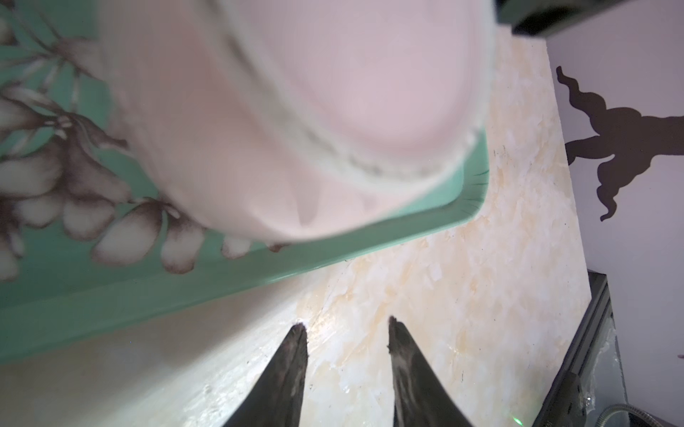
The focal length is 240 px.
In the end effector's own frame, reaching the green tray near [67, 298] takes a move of 3.9 inches left, 0.8 inches up and 0.0 inches forward.
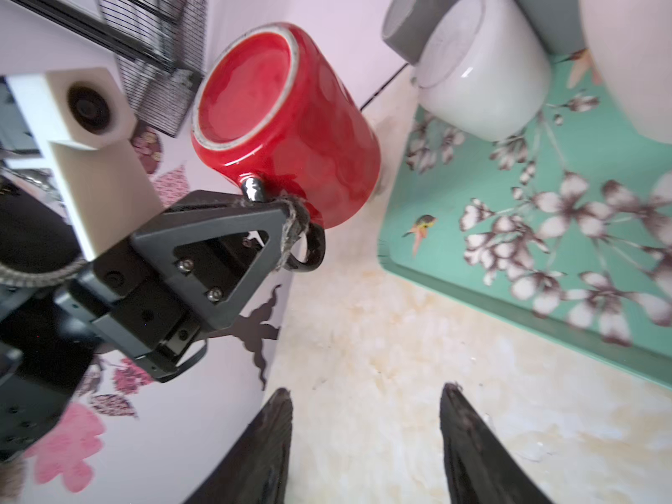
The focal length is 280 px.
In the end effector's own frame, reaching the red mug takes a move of 1.7 inches left, 2.9 inches up and 3.4 inches forward.
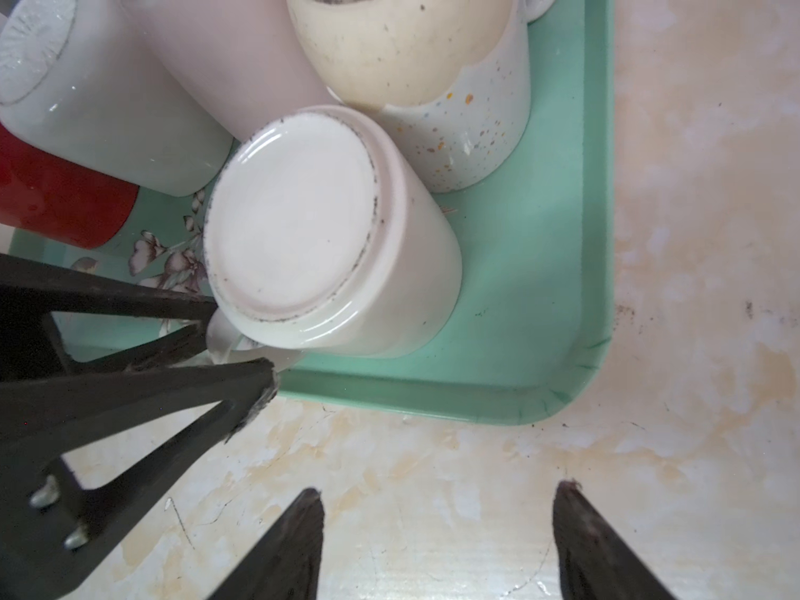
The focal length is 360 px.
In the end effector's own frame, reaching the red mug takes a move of 10.4 inches left, 2.0 inches up and 7.0 inches forward.
